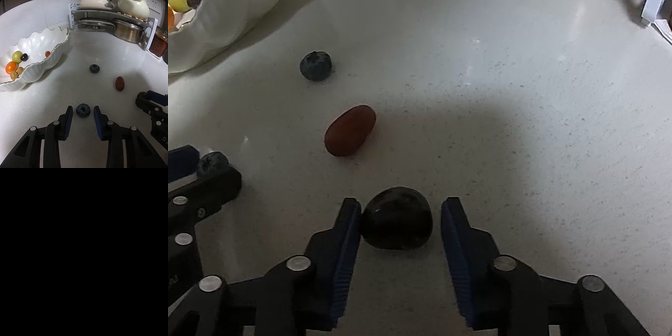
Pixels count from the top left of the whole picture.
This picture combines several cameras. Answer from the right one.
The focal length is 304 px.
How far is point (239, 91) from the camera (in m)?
0.202
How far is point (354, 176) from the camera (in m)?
0.153
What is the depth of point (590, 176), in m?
0.137
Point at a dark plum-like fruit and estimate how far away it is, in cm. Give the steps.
Location: (396, 219)
Edges: (396, 186), (396, 249)
Span in pixels = 249 − 186 = 63 px
Actual span ≈ 2.6 cm
Depth = focal length × actual span / span in pixels = 304 × 2.6 / 63 = 12.5 cm
